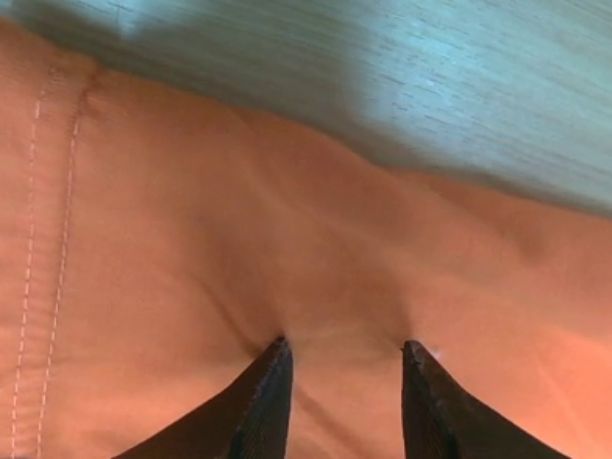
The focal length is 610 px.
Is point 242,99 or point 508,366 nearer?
point 242,99

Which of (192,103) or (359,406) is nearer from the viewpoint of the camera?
(192,103)

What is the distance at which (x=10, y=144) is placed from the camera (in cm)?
11.0

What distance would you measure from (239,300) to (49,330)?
0.137ft

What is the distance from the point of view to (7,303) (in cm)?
13.0

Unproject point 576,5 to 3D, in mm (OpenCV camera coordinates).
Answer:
(50, -41, 112)

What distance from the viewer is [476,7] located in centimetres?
11.1

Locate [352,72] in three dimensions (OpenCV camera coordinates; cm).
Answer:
(0.9, -2.9, 11.6)

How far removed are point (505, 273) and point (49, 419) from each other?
115 millimetres

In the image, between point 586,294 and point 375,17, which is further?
point 586,294

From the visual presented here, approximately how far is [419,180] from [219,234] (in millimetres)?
43

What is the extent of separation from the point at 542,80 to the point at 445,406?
2.63 inches

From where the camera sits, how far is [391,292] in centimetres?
14.1

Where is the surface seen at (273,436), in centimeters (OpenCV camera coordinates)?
(-0.6, 3.8, 11.0)

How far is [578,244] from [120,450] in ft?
0.413

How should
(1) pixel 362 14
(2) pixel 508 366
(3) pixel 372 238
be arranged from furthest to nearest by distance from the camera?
(2) pixel 508 366
(3) pixel 372 238
(1) pixel 362 14

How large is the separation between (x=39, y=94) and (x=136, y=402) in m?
0.079

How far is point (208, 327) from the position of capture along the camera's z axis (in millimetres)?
141

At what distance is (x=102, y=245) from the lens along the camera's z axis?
0.414 ft

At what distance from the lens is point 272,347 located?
0.135m

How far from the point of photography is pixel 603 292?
145 millimetres

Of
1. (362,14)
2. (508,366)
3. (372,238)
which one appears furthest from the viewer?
(508,366)

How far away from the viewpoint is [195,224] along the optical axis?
125 mm
